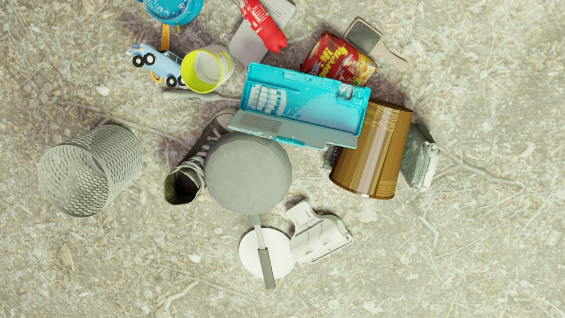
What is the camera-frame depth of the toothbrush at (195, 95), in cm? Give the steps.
Edges: (162, 94), (239, 99)
Actual size parallel to the image plane: about 16.5 cm
Apparent size = sqrt((239 - 162)^2 + (99 - 94)^2) = 77 px
Focal length: about 480 px
Depth = focal length * actual size / apparent size = 480 * 16.5 / 77 = 102.9 cm
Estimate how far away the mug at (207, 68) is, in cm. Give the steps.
Edges: (180, 67), (234, 67)
Actual size parallel to the image plane: about 10.7 cm
Apparent size = 234 - 180 = 54 px
Depth = focal length * actual size / apparent size = 480 * 10.7 / 54 = 95.1 cm
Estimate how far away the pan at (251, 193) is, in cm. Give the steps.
Edges: (225, 134), (290, 271)
Actual size parallel to the image plane: about 30.5 cm
Apparent size = sqrt((290 - 225)^2 + (271 - 134)^2) = 152 px
Depth = focal length * actual size / apparent size = 480 * 30.5 / 152 = 96.3 cm
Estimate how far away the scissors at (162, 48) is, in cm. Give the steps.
Edges: (167, 24), (154, 81)
Actual size parallel to the image plane: about 12.2 cm
Apparent size = sqrt((167 - 154)^2 + (81 - 24)^2) = 58 px
Depth = focal length * actual size / apparent size = 480 * 12.2 / 58 = 101.0 cm
